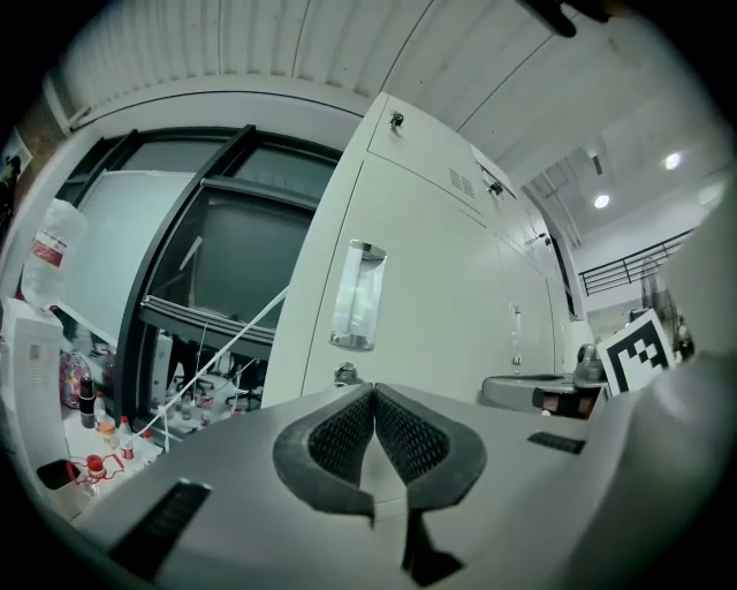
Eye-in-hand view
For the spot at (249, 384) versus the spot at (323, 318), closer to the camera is the spot at (323, 318).
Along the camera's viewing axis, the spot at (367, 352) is 6.2 in out.
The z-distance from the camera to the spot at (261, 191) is 33.2 in.
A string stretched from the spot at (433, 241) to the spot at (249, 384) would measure 41.7 in.
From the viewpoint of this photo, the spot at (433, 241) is 8.9 in away.
